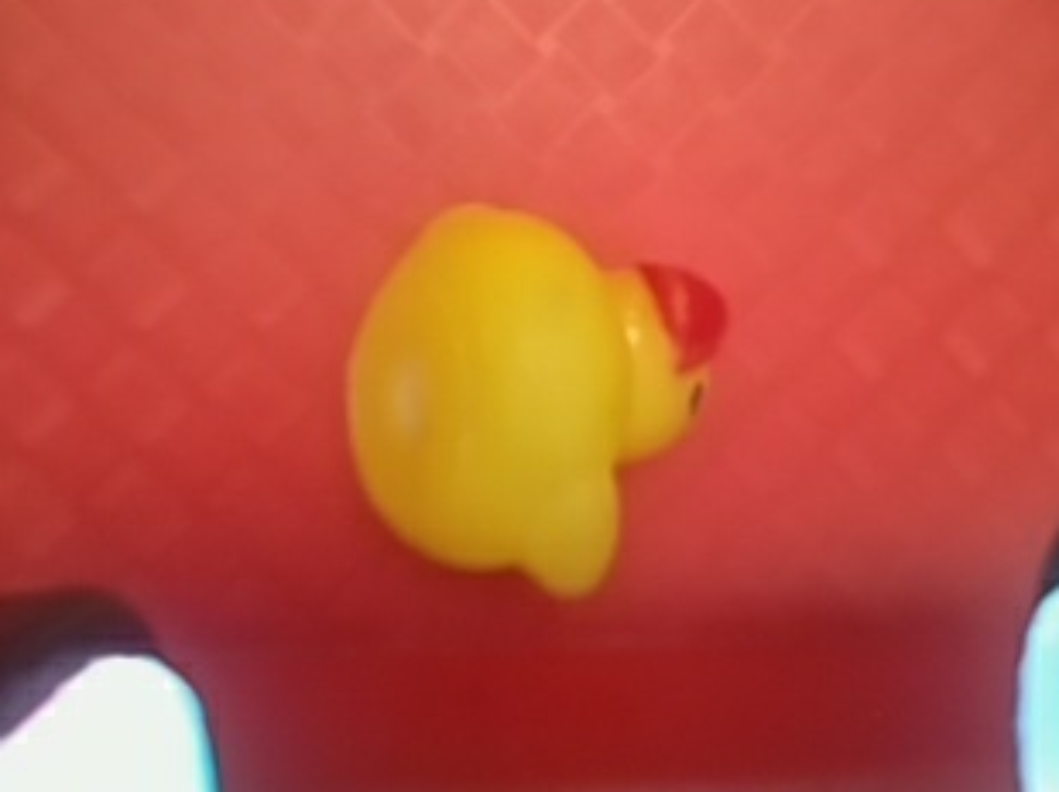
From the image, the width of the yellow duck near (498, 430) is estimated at 2.8 centimeters.
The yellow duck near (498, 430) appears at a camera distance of 9.2 centimeters.
